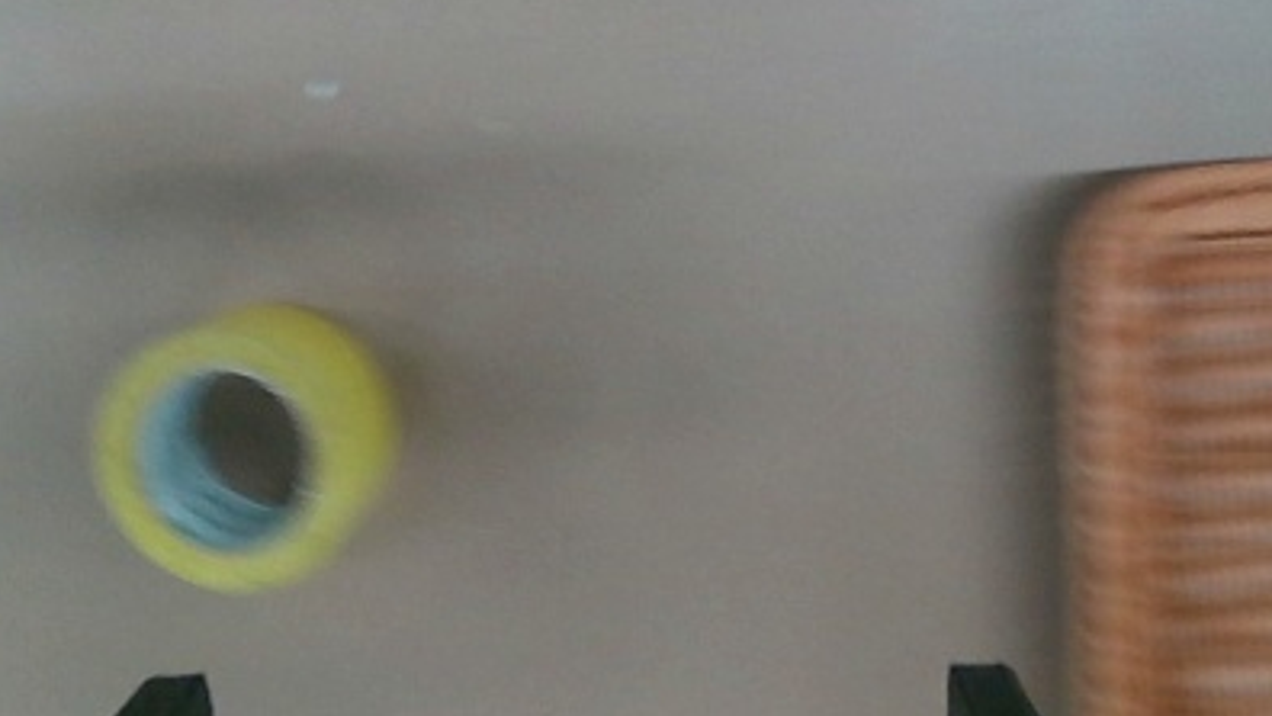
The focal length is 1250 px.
Q1. Does the right half of the photo contain more or less of the tape near column 242, row 505 than the left half?
A1. Less.

Q2. In a per-half count of items, which half's total, right or left, does the tape near column 242, row 505 not add to?
A2. Right.

